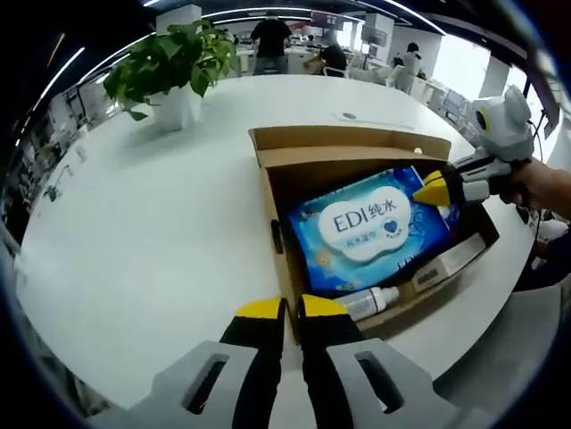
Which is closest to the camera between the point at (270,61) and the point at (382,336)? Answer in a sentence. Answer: The point at (382,336) is nearer the lens.
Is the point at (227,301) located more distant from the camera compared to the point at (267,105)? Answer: No
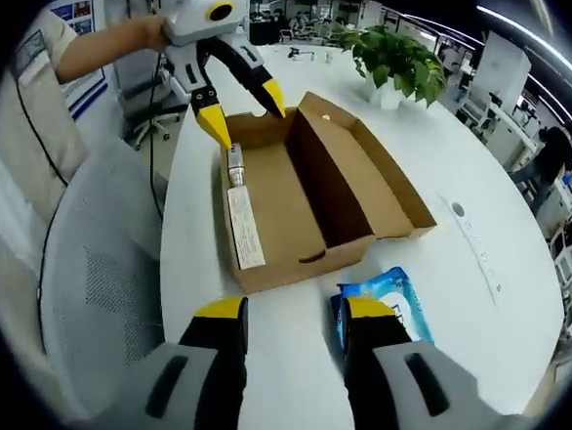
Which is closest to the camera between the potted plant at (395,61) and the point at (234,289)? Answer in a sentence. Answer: The point at (234,289) is nearer the lens.
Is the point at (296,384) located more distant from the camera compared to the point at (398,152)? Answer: No
